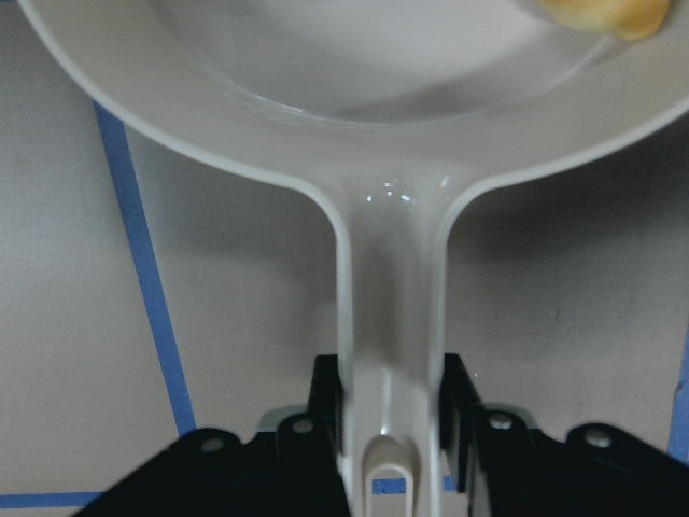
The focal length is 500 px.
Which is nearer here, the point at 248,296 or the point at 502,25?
the point at 502,25

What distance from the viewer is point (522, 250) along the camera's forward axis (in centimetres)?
21.0

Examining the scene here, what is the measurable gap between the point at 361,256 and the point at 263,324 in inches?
3.49

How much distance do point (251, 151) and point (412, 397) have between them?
88mm

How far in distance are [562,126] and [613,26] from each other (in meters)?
0.04

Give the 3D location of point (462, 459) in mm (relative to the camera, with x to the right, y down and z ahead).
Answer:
(26, 49, 121)

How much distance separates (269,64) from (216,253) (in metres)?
0.08

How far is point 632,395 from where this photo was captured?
23.4cm

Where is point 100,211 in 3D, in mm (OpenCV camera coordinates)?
(-104, -19, 206)

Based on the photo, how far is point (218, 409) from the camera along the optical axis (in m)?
0.24

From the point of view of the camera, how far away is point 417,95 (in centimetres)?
18.5

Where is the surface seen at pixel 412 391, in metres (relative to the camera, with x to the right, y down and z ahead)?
(0.018, 0.040, 0.150)

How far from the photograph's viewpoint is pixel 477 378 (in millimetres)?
231

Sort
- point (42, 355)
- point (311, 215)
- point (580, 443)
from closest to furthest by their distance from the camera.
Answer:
point (580, 443), point (311, 215), point (42, 355)

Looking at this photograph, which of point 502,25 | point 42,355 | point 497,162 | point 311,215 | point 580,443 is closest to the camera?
point 580,443

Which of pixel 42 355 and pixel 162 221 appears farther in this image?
pixel 42 355

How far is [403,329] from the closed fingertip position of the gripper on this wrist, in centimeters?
1.8

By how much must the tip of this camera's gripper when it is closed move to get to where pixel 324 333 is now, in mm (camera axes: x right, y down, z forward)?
(-24, -5, 65)

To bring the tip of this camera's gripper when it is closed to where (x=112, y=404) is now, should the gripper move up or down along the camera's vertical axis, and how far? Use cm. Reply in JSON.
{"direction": "down", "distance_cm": 3.1}

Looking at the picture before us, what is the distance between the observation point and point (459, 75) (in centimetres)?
18.3

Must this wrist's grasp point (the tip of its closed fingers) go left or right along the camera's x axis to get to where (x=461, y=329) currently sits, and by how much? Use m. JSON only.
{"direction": "right", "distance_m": 0.036}

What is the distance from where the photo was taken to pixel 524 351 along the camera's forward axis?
0.23m

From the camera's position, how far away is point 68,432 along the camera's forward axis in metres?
0.24

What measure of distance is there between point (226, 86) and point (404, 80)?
2.54 inches

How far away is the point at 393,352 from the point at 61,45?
0.417 feet

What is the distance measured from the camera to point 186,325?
224mm

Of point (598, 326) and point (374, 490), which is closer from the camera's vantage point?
point (374, 490)
